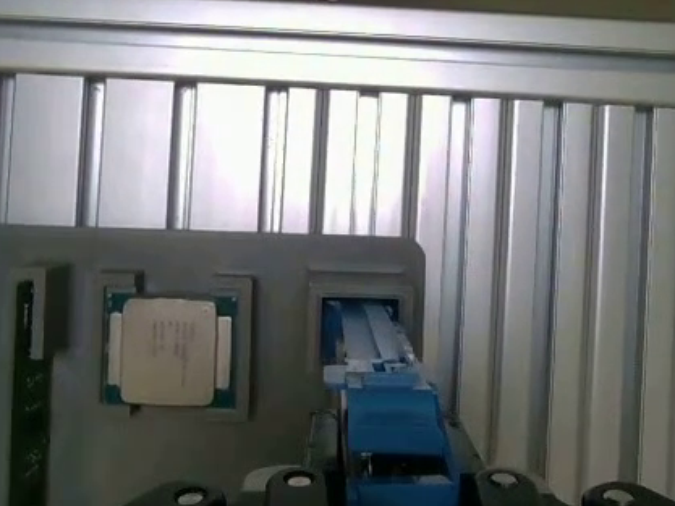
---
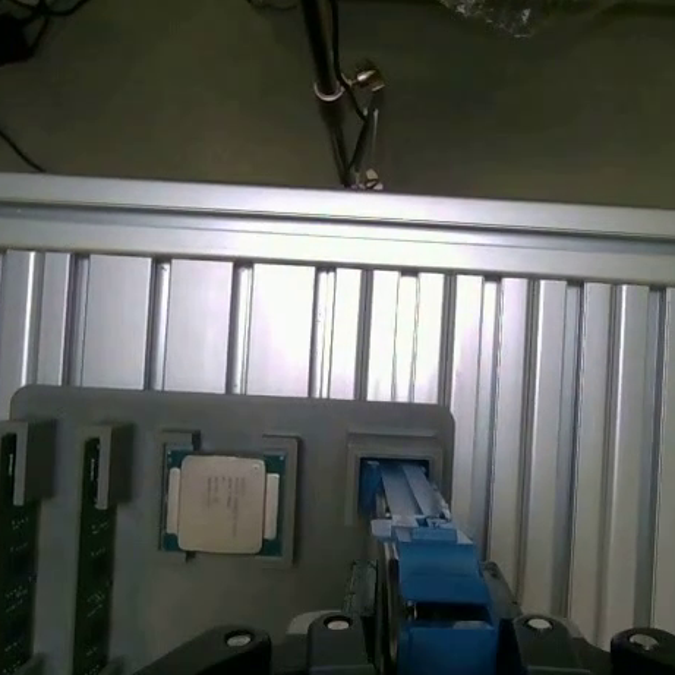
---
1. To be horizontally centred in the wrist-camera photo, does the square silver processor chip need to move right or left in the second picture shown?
right
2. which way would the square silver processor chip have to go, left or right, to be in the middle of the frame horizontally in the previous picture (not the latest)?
right
